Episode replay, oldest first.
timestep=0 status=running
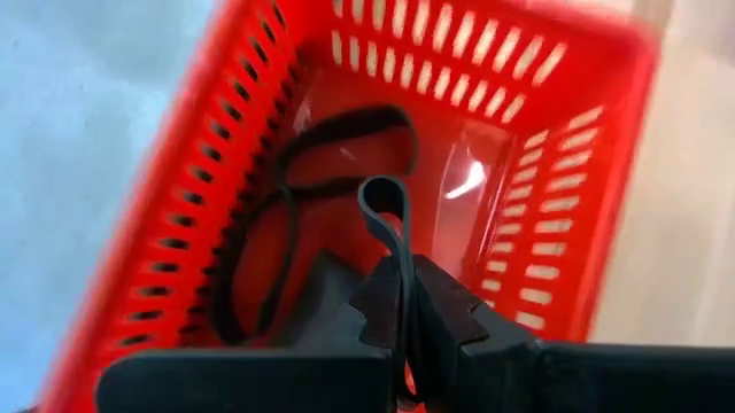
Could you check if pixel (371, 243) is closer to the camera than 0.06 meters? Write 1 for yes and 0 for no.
0

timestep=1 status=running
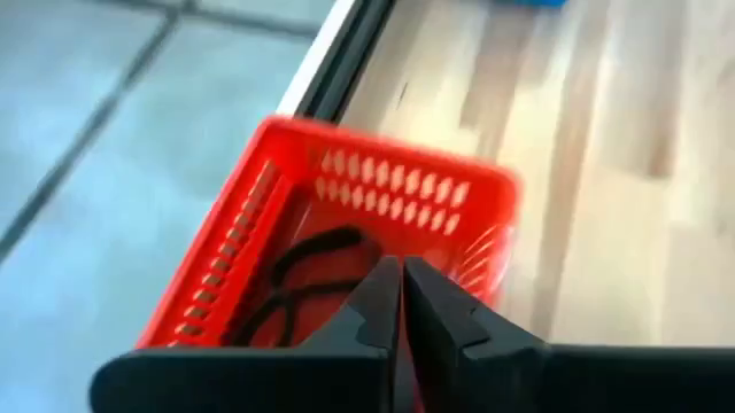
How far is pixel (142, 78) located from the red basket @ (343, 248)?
1.695 meters

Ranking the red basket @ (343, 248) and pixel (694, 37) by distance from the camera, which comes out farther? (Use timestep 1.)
Pixel (694, 37)

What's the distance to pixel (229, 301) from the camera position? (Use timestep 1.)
0.163 meters

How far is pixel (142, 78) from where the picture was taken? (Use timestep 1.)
1.499 meters

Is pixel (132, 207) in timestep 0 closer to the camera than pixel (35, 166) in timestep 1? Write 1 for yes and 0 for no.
1

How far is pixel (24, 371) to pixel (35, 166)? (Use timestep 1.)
0.748 meters

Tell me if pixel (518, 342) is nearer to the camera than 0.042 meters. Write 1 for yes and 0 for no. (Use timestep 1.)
0

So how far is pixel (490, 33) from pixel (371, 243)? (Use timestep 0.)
0.080 meters

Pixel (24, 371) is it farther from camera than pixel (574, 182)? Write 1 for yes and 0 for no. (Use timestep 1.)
1

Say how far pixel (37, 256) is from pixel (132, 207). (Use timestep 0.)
0.090 meters

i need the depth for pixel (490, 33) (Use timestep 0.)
0.111 meters

